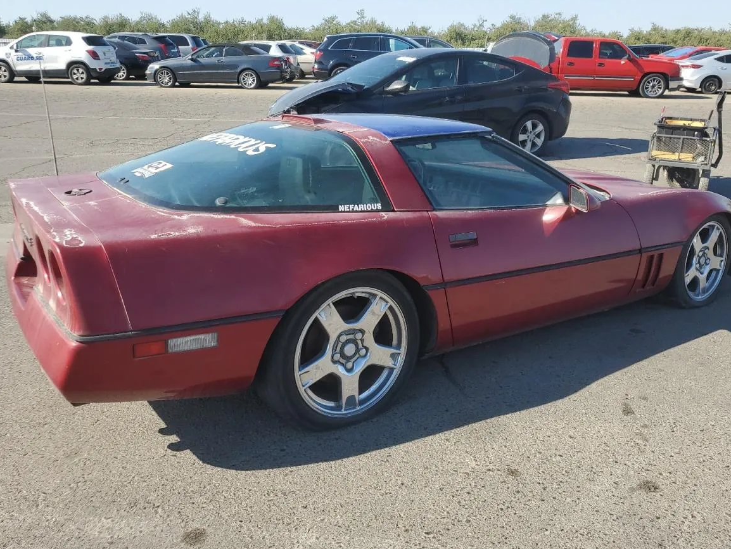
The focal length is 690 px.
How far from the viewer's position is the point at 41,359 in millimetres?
2694

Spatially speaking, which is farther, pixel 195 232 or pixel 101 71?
pixel 101 71

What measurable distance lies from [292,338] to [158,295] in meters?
0.58

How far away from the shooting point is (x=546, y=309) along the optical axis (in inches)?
147

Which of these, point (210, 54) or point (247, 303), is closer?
point (247, 303)

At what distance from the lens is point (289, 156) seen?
10.9 ft

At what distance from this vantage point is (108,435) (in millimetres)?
3040

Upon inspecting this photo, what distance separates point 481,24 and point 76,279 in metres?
64.8

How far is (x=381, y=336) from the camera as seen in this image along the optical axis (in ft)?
10.7

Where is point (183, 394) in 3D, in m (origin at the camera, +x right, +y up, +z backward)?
(-0.72, -0.48, -2.77)

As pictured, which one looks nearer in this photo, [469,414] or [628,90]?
[469,414]

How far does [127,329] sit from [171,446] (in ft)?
2.24

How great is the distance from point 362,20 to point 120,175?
2520 inches

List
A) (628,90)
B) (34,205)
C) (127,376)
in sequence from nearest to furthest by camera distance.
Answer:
1. (127,376)
2. (34,205)
3. (628,90)

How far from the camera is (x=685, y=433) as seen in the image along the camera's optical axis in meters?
3.10

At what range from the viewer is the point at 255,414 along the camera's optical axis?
3.23m

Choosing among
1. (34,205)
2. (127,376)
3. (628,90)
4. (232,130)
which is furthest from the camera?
(628,90)

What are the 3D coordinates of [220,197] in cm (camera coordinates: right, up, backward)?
(-63, 33, -298)

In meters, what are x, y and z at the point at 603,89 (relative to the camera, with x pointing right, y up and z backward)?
(6.80, 5.30, -19.60)

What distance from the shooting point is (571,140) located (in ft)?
39.5

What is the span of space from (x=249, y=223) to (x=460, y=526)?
4.69 ft

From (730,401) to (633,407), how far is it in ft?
1.67

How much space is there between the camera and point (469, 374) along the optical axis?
366 cm
